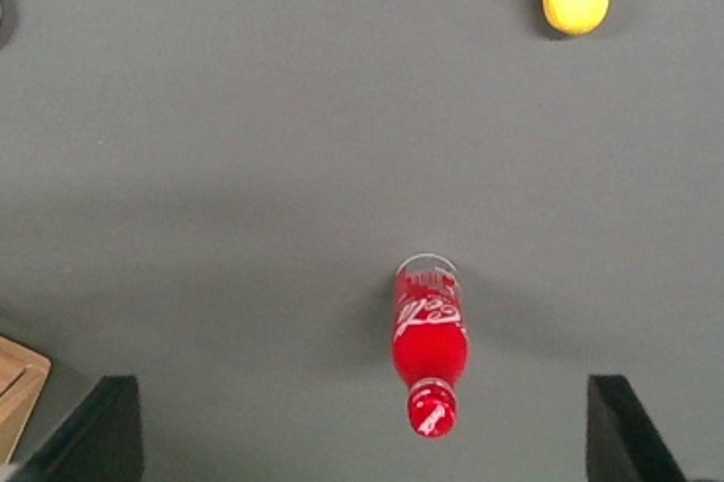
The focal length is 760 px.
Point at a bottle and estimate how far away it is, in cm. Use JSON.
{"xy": [429, 337], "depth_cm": 50.2}
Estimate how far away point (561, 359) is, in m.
0.633
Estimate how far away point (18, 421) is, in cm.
57.8
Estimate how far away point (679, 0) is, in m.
0.573
